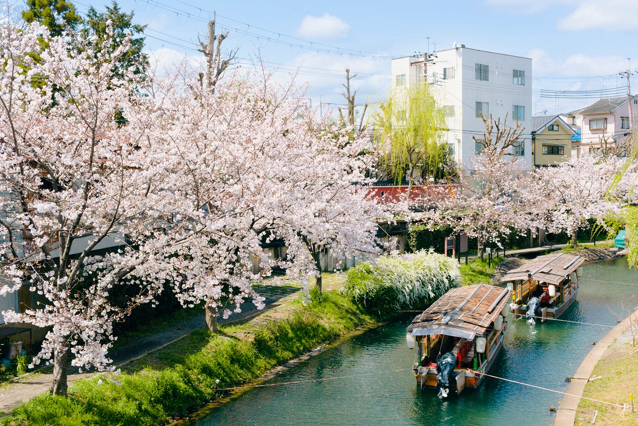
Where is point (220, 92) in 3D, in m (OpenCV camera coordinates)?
(-4.26, -5.21, 24.36)

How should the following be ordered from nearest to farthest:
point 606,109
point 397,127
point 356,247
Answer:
1. point 356,247
2. point 397,127
3. point 606,109

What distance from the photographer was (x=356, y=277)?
80.4 ft

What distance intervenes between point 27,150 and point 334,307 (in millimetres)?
14440

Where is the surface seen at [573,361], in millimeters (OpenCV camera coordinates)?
(8752, 5082, 19299)

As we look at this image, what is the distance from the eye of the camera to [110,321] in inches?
483

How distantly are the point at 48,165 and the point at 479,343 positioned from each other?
12.5 m

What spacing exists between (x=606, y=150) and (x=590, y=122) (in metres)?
17.2

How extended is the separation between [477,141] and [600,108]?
35009 mm

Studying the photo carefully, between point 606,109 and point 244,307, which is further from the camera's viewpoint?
point 606,109

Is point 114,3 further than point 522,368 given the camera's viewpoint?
Yes

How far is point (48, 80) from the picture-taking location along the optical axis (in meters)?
13.2

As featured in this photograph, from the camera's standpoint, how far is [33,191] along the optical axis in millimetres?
11452

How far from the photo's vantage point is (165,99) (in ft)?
53.7

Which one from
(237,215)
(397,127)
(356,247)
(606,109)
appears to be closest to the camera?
(237,215)

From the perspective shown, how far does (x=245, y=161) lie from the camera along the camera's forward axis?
52.3 ft

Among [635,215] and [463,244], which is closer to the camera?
[635,215]

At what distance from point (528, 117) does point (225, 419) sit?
47.1 meters

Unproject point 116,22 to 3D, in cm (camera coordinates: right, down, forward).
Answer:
(-1030, -965, 2865)

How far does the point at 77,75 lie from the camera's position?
45.7 ft

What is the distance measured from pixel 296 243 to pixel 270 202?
476 cm

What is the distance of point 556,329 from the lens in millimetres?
23378

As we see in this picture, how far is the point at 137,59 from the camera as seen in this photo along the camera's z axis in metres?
28.0
